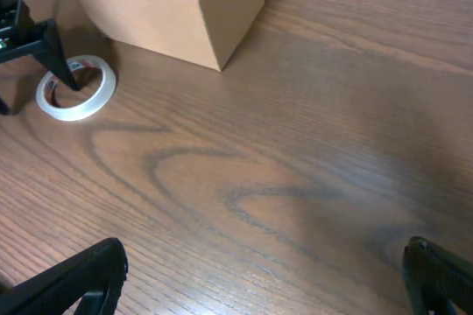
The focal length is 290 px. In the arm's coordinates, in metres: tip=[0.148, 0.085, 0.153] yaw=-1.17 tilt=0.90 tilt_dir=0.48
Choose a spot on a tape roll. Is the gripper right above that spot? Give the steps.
Tape roll: at (70, 114)
Going straight down, the gripper lands at: (281, 284)
Offset right in the image ≈ -0.242 m
Offset up in the image ≈ 0.181 m
Image right, in the arm's axes = (cos(yaw), sin(yaw)) = (cos(-1.17), sin(-1.17)) = (0.390, -0.921)
Image up, in the arm's axes = (-sin(yaw), cos(yaw)) = (0.921, 0.390)
Move = offset right × image right + offset up × image up = -0.242 × (0.390, -0.921) + 0.181 × (0.921, 0.390) = (0.072, 0.293) m
Goal = tip + move = (0.148, 0.085) + (0.072, 0.293) = (0.220, 0.378) m
Length of the move = √(0.072² + 0.293²) = 0.302 m
Lined up (within 0.02 m)? 0.302 ≥ 0.02, so no
